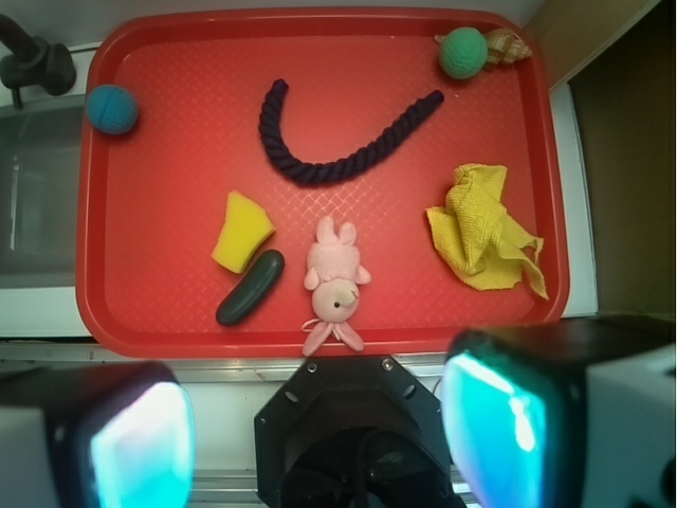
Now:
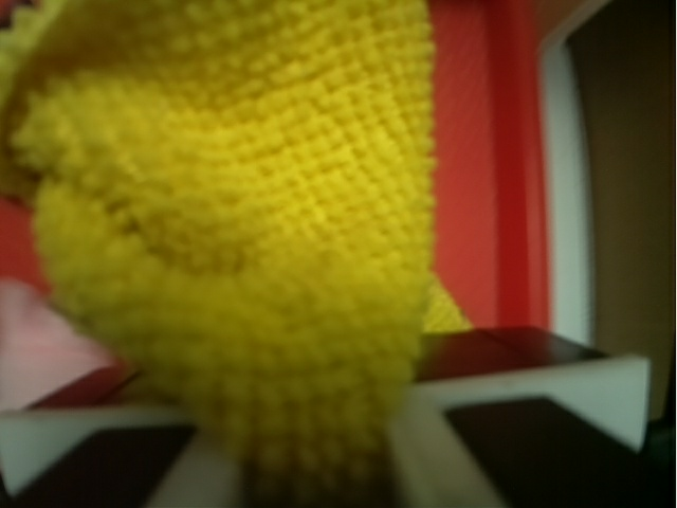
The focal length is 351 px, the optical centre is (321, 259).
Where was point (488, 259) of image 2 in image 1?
[537, 200]
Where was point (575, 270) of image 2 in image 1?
[588, 203]
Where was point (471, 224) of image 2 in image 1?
[526, 182]
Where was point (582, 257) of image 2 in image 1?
[592, 196]
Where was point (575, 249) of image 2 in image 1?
[588, 191]
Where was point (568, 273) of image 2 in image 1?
[584, 205]
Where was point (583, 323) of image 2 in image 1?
[595, 232]
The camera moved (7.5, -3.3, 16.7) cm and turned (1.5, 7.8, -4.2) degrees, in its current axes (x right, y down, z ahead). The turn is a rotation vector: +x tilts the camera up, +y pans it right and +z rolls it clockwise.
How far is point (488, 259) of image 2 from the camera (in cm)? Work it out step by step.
In image 1: (537, 200)
Lens distortion: too large to triangulate
Estimated depth ≈ 16.7 cm
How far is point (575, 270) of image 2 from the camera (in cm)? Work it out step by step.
In image 1: (588, 203)
Lens distortion: too large to triangulate
Estimated depth ≈ 17.8 cm
